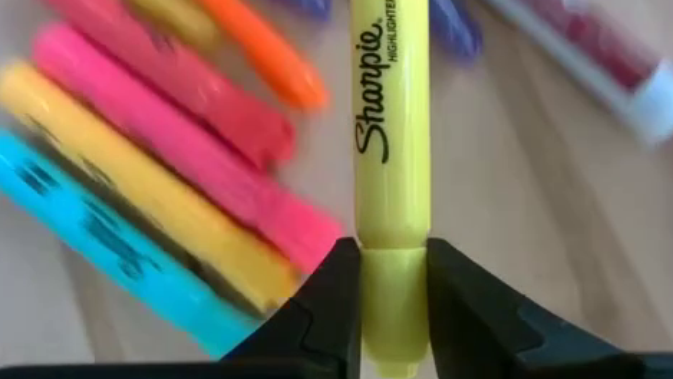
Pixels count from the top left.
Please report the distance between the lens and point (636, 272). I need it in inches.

Maybe 5.7in.

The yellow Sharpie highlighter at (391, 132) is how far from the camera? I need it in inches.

Approximately 3.7in.

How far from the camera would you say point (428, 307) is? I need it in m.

The camera is 0.100m from point (428, 307).

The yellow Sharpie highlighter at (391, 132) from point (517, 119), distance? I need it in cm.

They're about 7.6cm apart.

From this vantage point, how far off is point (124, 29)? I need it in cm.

The depth is 15.3cm.

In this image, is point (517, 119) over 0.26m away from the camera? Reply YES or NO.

NO

